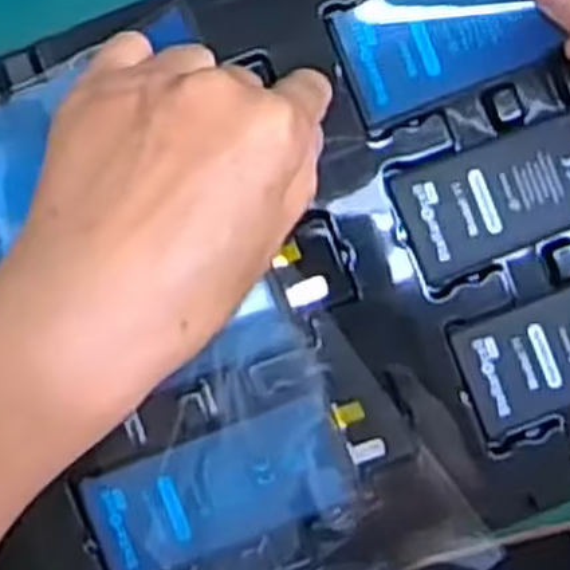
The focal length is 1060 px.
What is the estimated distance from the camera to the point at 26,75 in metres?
0.39

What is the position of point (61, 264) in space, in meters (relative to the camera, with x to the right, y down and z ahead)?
(-0.060, -0.005, 0.283)

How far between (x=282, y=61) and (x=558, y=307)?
13.8cm

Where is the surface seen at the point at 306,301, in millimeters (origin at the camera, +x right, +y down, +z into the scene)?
(8, 6, 396)

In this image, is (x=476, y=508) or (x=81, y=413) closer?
(x=81, y=413)

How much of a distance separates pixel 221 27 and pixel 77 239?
0.13 meters

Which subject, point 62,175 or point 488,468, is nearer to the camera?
point 62,175

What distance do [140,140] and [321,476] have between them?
0.516 ft

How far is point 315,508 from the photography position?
0.39m

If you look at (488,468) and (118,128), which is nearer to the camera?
(118,128)

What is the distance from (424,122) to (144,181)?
0.14m

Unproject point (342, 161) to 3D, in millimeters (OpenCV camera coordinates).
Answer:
(21, -46, 392)

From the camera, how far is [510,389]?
1.289 ft

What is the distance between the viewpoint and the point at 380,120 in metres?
0.39

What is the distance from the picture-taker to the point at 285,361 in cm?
38.7

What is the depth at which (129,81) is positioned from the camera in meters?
0.31

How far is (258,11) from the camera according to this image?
0.39 m

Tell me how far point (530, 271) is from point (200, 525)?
0.509ft

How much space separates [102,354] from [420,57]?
0.592 feet

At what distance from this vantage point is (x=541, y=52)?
38.4 cm

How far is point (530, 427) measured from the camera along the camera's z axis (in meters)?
0.39
